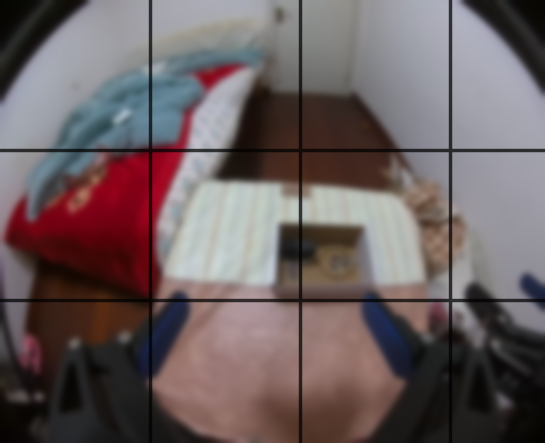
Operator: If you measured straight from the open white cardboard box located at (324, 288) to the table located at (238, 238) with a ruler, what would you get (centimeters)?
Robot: 21.6
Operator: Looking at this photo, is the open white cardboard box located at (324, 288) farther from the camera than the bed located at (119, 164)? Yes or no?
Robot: no
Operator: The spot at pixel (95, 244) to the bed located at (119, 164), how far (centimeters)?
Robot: 30.8
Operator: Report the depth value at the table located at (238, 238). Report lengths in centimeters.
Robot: 45.7
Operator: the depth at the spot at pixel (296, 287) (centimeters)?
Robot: 33.3
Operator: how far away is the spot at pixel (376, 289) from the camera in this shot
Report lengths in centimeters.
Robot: 38.7
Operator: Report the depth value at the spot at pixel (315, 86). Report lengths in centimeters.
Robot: 192.0
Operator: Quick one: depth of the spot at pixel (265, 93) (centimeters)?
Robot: 197.4
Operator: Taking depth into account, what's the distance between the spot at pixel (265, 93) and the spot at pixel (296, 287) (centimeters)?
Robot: 232.1
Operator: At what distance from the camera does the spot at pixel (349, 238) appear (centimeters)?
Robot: 42.2
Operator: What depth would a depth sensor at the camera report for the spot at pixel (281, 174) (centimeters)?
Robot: 122.4
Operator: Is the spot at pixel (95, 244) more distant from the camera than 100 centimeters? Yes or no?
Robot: no
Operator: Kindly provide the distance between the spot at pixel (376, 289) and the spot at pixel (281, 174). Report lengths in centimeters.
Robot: 97.0
